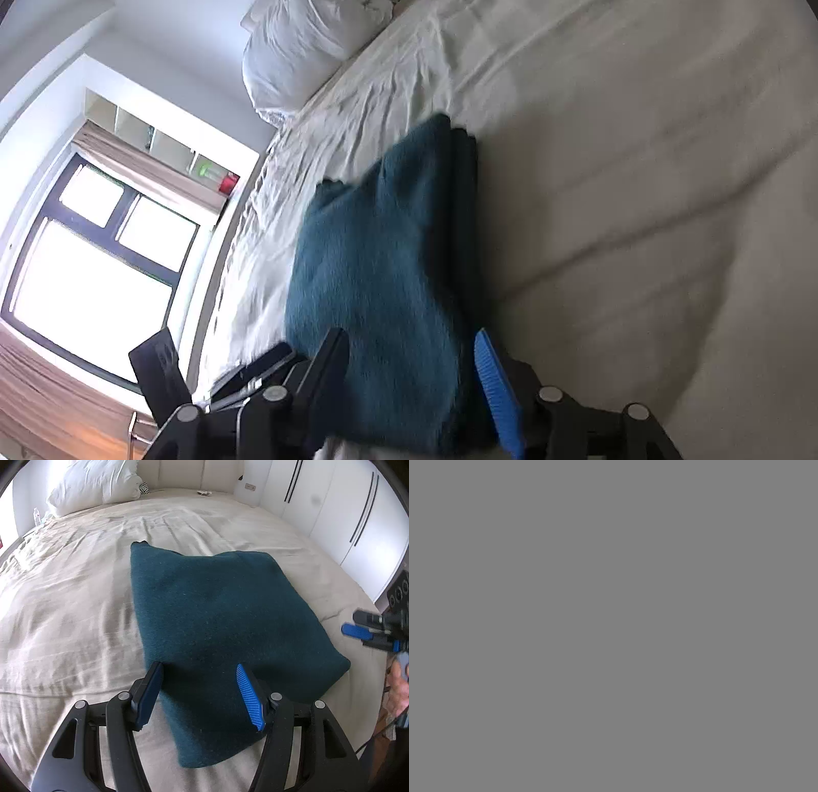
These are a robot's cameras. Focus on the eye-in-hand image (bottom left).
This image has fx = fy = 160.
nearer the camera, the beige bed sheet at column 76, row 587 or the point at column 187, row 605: point at column 187, row 605
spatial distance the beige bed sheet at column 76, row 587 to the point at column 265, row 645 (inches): 13.2
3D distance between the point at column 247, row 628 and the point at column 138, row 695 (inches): 5.4
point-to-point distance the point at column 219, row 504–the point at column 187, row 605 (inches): 45.3
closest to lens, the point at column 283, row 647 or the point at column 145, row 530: point at column 283, row 647
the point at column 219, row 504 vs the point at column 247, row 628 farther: point at column 219, row 504
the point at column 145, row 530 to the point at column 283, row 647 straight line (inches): 19.7
